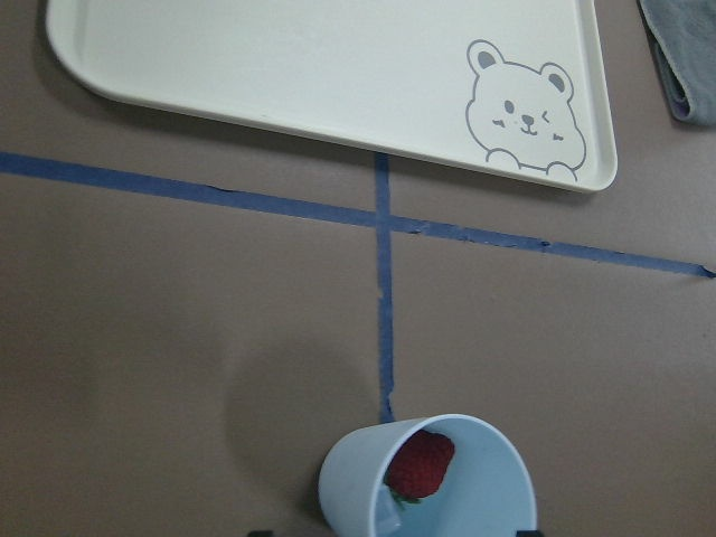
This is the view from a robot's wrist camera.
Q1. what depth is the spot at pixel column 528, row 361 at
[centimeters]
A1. 34

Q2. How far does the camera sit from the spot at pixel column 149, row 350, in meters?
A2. 0.24

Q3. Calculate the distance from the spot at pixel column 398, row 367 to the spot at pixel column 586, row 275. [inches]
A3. 7

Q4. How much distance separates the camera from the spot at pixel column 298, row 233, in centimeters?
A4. 29

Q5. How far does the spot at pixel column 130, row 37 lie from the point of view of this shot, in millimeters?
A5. 269

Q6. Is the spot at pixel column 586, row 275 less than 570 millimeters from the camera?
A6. yes

